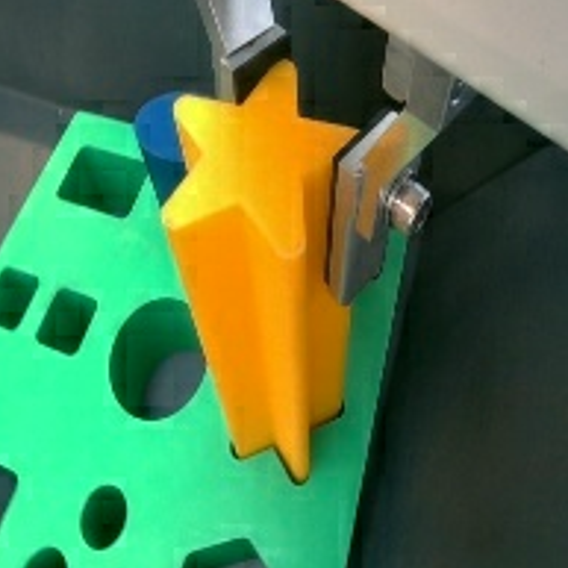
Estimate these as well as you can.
Of point (295,540) and point (22,369), the one sitting further away is point (22,369).
Point (339,434) sits 20.4 cm from the camera.
A straight line from point (30,351) to point (295,540) would be 16.1 cm long.
